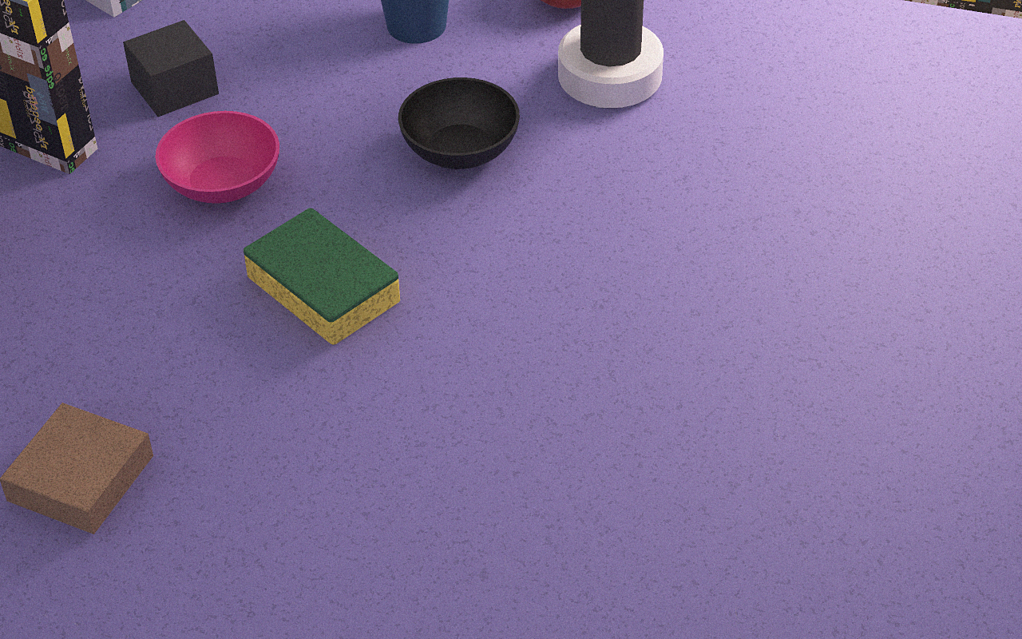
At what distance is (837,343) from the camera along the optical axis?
4.717 ft

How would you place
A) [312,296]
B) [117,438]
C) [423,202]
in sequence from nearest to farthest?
[117,438], [312,296], [423,202]

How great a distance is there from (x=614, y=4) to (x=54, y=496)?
0.635 meters

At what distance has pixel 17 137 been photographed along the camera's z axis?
1.591m

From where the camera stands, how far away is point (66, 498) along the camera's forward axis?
1.305 metres

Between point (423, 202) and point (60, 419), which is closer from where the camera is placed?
point (60, 419)

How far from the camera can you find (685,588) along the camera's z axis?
1277 mm

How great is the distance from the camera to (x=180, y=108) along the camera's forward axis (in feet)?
5.404

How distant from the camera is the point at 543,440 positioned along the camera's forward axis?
54.01 inches

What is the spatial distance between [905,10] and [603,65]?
1.044 ft

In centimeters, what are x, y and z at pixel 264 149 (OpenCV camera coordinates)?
(-21.3, -14.6, 158.2)

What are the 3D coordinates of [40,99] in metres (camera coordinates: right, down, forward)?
(-0.394, -0.184, 1.535)

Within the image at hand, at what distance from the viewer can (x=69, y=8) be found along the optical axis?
5.759 ft

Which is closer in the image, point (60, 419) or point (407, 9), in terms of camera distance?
point (60, 419)

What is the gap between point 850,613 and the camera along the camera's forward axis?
4.136 feet

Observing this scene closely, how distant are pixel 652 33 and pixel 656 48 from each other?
0.079 feet

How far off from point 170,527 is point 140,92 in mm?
498
